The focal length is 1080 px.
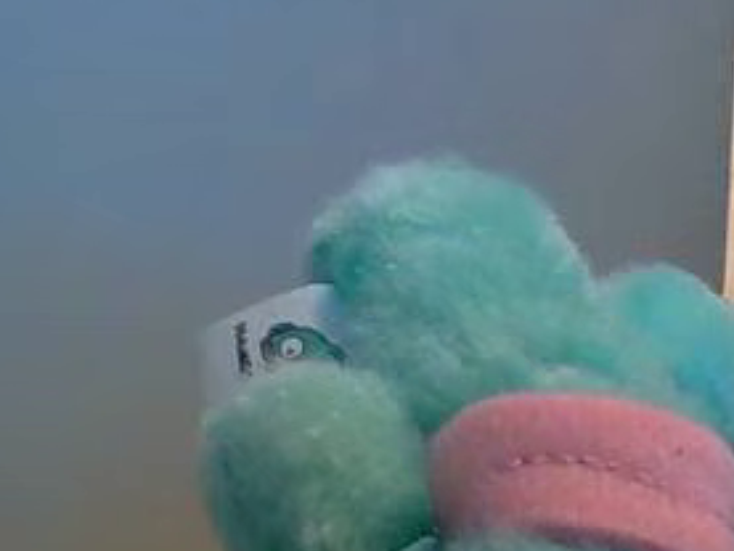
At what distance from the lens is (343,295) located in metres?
0.10

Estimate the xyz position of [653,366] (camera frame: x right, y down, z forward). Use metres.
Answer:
(0.024, 0.008, 0.090)

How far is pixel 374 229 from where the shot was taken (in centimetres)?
9.8

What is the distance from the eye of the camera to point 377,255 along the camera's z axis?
0.317ft

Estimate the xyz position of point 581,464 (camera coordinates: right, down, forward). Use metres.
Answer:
(0.015, 0.013, 0.074)

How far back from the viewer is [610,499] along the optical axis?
0.07 m

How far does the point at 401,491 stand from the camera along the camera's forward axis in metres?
0.08

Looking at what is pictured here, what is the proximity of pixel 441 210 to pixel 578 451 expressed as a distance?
0.03 m

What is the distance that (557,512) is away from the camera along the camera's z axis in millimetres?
71

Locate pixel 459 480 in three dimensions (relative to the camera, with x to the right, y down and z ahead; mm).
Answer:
(7, 14, 76)

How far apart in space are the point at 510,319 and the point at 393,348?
1.0cm

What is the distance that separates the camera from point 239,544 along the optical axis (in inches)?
3.25

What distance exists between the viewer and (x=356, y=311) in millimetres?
95

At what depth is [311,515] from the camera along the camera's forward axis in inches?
3.15
